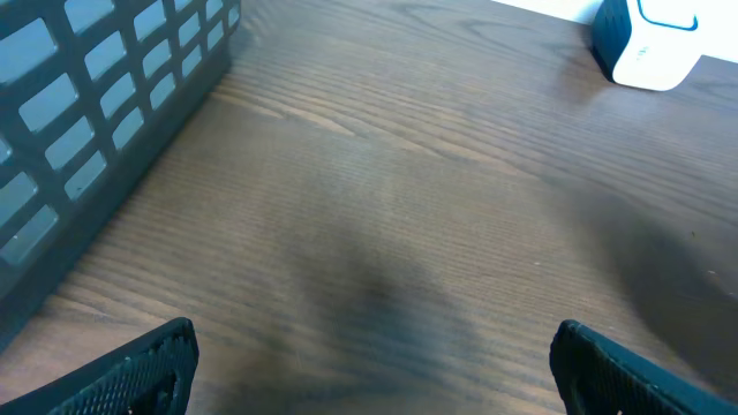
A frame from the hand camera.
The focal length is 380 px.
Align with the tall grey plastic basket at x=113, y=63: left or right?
Left
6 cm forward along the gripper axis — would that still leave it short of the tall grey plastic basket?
Yes
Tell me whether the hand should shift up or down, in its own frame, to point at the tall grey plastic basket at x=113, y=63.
Up
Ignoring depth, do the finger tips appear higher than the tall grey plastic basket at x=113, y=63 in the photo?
No
